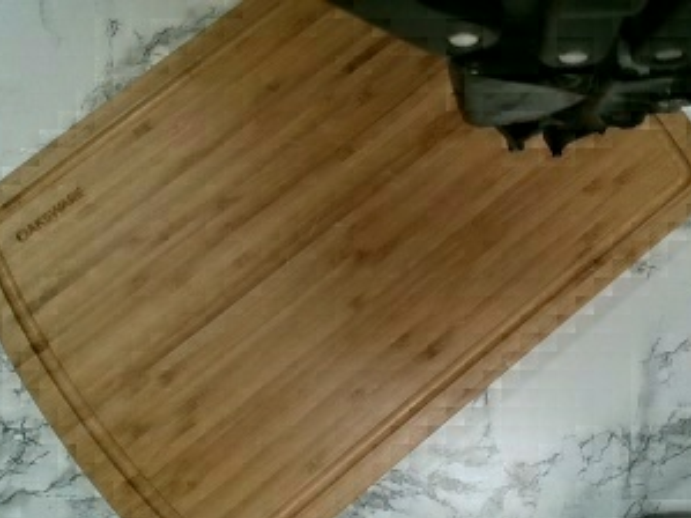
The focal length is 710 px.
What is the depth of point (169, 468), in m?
0.421
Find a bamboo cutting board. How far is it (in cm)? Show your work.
Pixel: (315, 278)
Opposite edges: (179, 49), (471, 399)
Apparent size = sqrt((471 - 179)^2 + (399 - 49)^2) = 456 px
True size ≈ 29.6 cm
Distance from the camera = focal length * true size / apparent size = 710 * 29.6 / 456 = 46.1 cm
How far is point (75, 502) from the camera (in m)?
0.422
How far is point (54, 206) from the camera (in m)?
0.456
